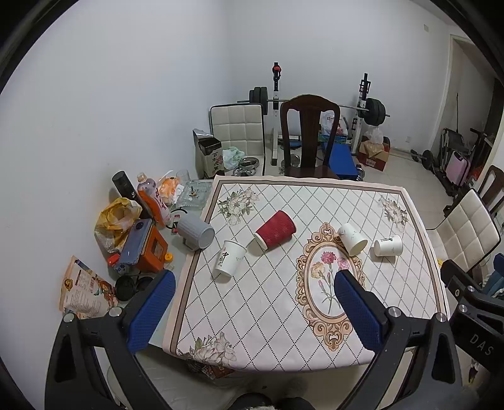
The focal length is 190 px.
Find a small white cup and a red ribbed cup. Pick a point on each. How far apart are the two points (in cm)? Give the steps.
Small white cup: at (387, 247), depth ≈ 50.0 cm
Red ribbed cup: at (279, 228), depth ≈ 56.5 cm
Offset across the image ≈ 35.4 cm
Depth offset = 56.5 - 50.0 = 6.5 cm
Total distance = √(offset across the image² + depth offset²) = √(35.4² + 6.5²) = 36.0 cm
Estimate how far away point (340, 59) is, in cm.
148.9
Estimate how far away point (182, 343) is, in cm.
41.2
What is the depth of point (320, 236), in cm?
61.6
